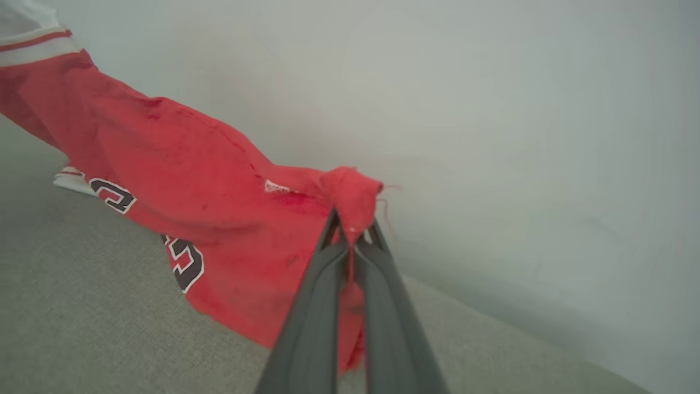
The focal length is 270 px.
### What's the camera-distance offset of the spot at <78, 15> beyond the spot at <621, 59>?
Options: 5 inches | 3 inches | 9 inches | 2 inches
9 inches

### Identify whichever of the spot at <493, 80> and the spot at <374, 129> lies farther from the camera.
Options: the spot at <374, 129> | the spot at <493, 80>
the spot at <374, 129>

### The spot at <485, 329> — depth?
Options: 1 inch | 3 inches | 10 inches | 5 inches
10 inches

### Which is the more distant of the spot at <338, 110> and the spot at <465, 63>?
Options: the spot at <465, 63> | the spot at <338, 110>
the spot at <338, 110>

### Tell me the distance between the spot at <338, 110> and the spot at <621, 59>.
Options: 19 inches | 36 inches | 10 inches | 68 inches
10 inches

